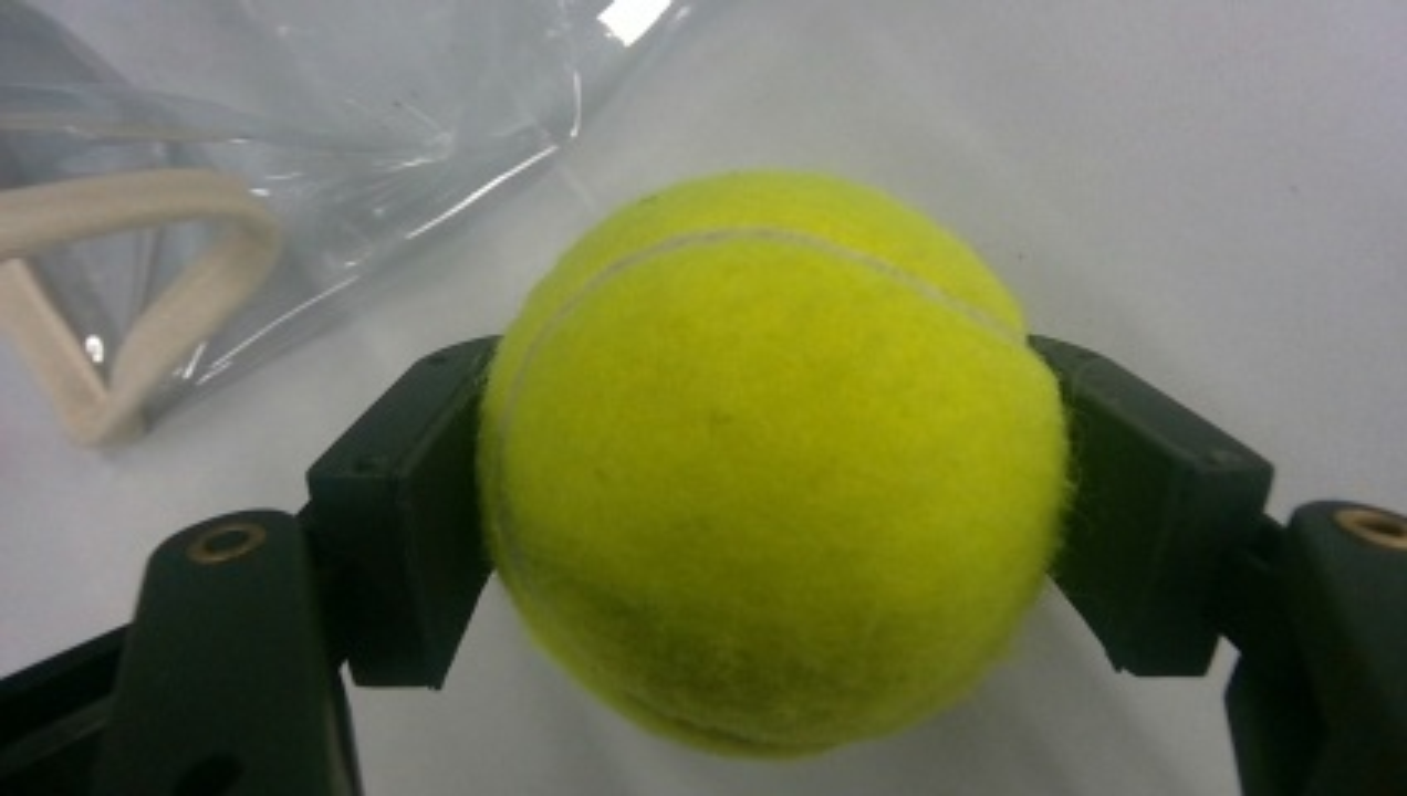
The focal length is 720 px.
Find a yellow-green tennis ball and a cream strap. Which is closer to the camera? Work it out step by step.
Yellow-green tennis ball: pixel (774, 436), depth ≈ 6.9 cm
Cream strap: pixel (54, 213), depth ≈ 9.1 cm
Depths: 6.9 < 9.1
Closer: yellow-green tennis ball
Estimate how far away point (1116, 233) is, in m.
0.125
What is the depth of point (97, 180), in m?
0.097
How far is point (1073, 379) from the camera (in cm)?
8.8
